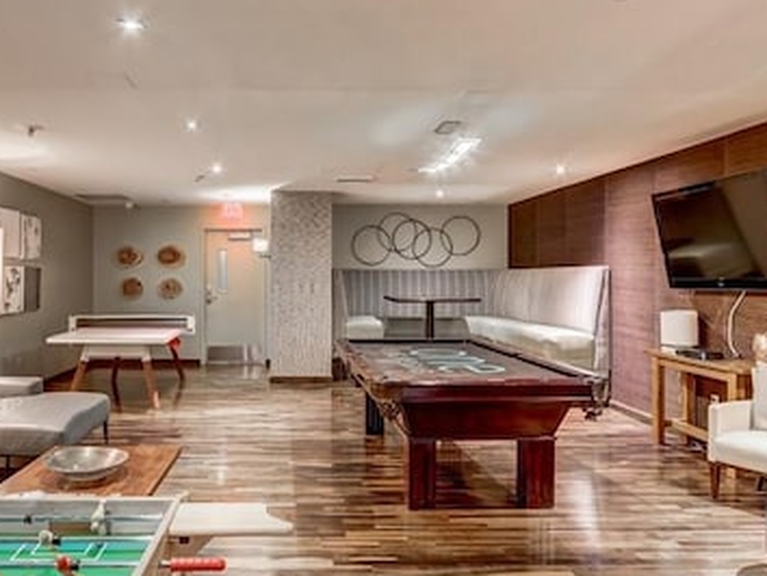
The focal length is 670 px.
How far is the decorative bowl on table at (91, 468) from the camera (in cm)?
276.1
